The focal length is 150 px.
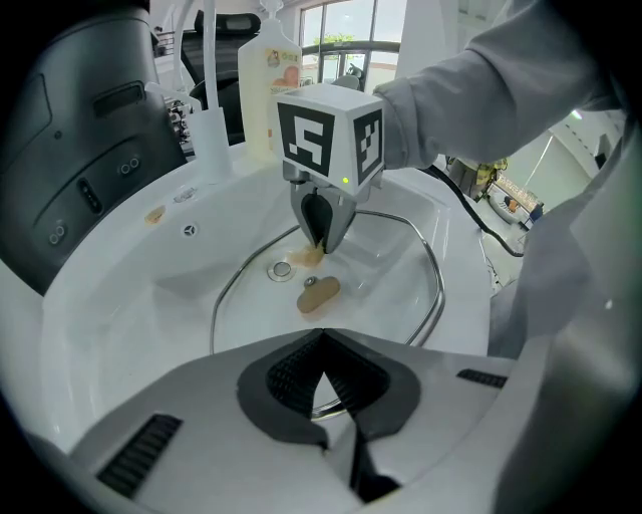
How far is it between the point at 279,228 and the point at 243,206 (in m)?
0.101

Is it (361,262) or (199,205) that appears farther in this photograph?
(361,262)

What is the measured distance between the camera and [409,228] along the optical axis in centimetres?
25.4

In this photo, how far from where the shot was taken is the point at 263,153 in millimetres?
239

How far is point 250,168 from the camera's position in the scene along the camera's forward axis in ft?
0.774

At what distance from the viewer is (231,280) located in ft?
0.856

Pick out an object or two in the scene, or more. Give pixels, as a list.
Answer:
- dark appliance (91, 132)
- soap bottle (269, 71)

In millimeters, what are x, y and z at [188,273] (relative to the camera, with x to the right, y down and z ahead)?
(-223, 29, 203)

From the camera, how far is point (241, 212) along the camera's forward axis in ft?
0.810

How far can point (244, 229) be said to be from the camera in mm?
267

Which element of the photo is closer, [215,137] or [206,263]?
[215,137]

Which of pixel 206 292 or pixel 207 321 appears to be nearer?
pixel 207 321

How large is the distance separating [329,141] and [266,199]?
226mm

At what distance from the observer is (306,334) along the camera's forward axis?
10.0 centimetres

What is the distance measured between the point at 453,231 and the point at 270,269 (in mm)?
328

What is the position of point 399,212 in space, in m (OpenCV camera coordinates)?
(0.144, -0.081, 0.258)

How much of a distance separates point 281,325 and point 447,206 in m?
0.340

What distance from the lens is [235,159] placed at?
0.245 m
